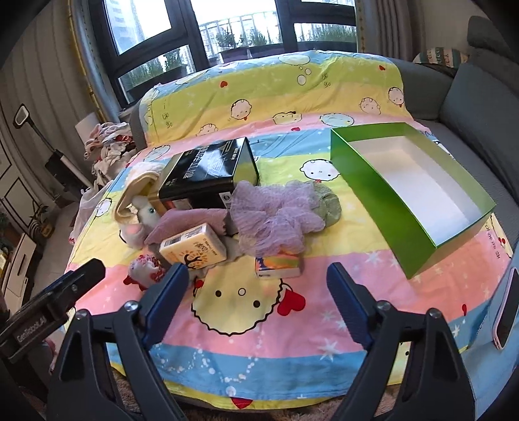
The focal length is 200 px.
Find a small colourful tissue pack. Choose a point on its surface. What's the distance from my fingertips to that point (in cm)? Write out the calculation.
Where the fingertips would meet: pixel (262, 267), depth ≈ 12.9 cm
Small colourful tissue pack: pixel (282, 265), depth ≈ 21.7 cm
Ahead = object depth − fingertip depth = 21.7 − 12.9 = 8.8 cm
Right of the fingertips ≈ 2.3 cm
Down from the fingertips ≈ 2.3 cm
Distance = √(ahead² + right² + down²) = √(8.8² + 2.3² + 2.3²) = 9.4 cm
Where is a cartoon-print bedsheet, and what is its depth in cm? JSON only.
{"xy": [274, 345], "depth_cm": 17.4}
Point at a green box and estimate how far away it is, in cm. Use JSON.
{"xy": [422, 177], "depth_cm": 29.2}
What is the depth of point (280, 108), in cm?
57.1
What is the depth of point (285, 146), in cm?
43.6
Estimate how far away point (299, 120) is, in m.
0.519
